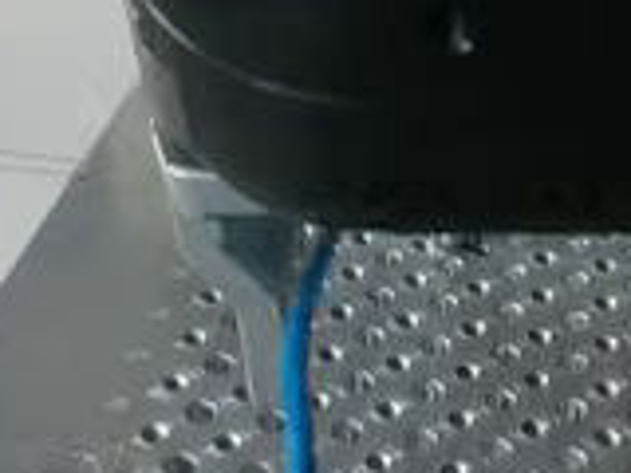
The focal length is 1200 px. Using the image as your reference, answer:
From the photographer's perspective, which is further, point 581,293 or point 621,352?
point 581,293

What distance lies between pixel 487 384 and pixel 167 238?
0.385 ft

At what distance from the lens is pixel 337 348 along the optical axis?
1.135ft

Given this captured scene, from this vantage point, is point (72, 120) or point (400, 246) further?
point (72, 120)

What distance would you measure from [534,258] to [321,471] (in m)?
0.117

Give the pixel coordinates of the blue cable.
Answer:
(301,396)

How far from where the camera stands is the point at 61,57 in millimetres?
1514

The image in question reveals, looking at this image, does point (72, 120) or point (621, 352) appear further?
point (72, 120)

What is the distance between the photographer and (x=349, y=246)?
388 millimetres

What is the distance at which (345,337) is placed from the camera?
1.147ft

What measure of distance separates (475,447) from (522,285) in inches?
2.94

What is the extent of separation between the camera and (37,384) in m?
0.332

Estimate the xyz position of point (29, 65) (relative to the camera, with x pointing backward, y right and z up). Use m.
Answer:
(-1.531, -0.349, 0.209)

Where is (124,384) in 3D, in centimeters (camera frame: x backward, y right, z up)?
(-33.2, -5.2, -4.1)

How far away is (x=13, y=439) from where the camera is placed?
1.033 feet

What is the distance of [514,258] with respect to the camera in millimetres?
383

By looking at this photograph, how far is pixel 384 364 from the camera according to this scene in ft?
1.115

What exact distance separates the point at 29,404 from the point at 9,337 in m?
0.030
